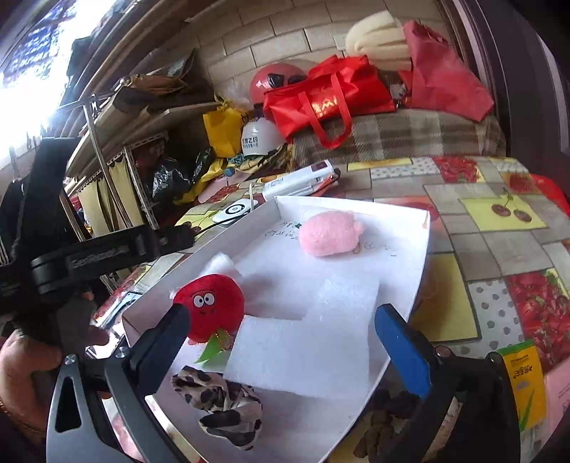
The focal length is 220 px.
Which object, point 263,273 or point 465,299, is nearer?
point 465,299

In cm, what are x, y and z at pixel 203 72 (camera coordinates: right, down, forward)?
(-42.9, -90.7, 86.6)

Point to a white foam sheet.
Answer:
(314,342)

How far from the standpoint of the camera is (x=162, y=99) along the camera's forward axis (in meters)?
0.64

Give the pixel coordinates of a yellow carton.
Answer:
(524, 378)

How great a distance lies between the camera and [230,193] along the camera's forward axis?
60.0cm

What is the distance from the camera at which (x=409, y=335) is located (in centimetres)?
7.4

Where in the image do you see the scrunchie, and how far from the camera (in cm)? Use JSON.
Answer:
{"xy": [221, 402], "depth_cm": 10.1}

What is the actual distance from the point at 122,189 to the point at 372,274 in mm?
1169

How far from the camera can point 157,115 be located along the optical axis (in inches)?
24.18

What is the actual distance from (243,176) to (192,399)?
0.80 m

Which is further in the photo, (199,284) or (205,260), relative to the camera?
(205,260)

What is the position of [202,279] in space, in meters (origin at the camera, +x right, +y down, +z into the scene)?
(-0.068, 0.032, 0.178)

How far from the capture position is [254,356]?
126 mm

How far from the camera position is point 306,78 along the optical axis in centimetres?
65.7

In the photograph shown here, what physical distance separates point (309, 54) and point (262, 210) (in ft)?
2.85

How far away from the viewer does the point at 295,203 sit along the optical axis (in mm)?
343

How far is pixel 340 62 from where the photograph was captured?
50.9 centimetres

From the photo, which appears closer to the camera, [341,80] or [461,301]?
[461,301]

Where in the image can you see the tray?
(424, 249)

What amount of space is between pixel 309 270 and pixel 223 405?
17.4cm
